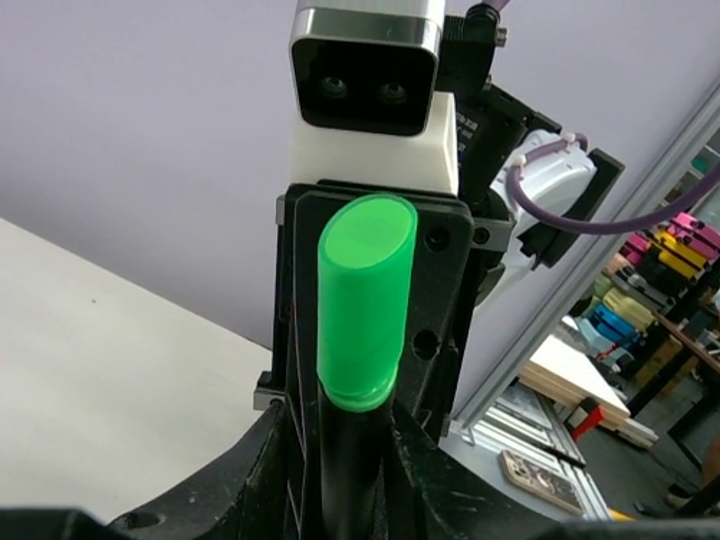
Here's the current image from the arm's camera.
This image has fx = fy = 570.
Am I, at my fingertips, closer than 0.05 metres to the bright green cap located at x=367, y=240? no
